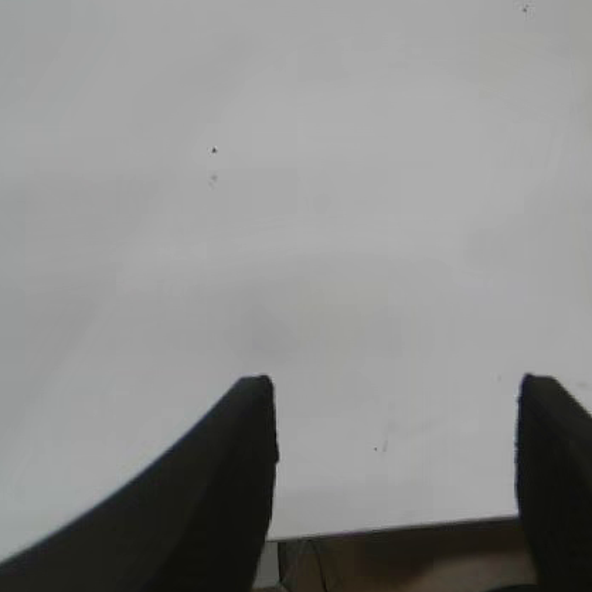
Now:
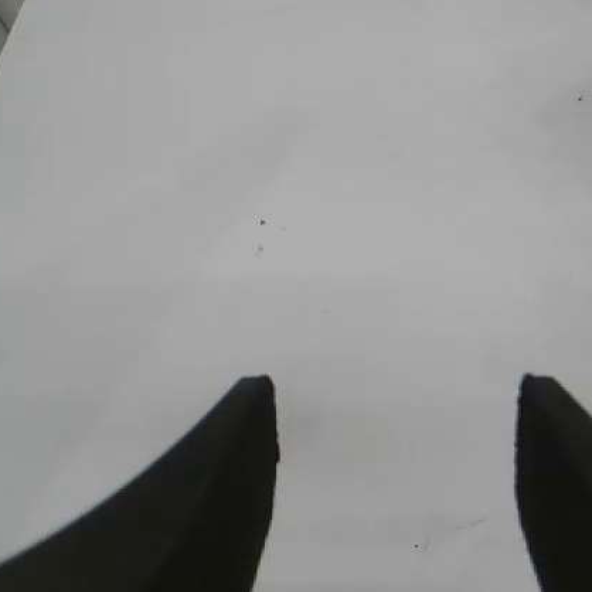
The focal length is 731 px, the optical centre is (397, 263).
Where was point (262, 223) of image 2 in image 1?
[213, 151]
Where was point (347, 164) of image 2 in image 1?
[295, 86]
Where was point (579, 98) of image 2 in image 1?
[523, 9]
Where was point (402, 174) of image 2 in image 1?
[350, 95]
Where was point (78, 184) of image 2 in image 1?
[23, 115]
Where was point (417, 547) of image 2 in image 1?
[377, 450]
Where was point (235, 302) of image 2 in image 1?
[194, 231]
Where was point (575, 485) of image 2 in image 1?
on the gripper
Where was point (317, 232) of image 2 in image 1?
[269, 158]
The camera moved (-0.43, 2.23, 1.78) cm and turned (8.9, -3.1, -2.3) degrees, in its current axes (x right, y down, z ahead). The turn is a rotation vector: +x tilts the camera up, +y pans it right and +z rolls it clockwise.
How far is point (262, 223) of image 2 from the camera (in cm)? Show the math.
Match in image 1: (213, 151)
Lens distortion: small
Without the rotation = (213, 151) rotated by (-8.9, 3.1, 2.3) degrees = (259, 260)
Shift in y = 260 - 223 = 37 px
Pixels from centre = 260 - 263 = -3 px
Depth = (focal length × move down - pixels from centre × move ahead) / shift = (731 × 2.23 - (-3) × 1.78) / 37 = (1630.13 - (-5.34)) / 37 = 1635.47 / 37 = 44.2 cm
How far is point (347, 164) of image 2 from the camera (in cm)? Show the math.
Match in image 1: (295, 86)
Lens distortion: small
Without the rotation = (295, 86) rotated by (-8.9, 3.1, 2.3) degrees = (342, 200)
Shift in y = 200 - 164 = 36 px
Pixels from centre = 200 - 263 = -63 px
Depth = (focal length × move down - pixels from centre × move ahead) / shift = (731 × 2.23 - (-63) × 1.78) / 36 = (1630.13 - (-112.14)) / 36 = 1742.27 / 36 = 48.4 cm
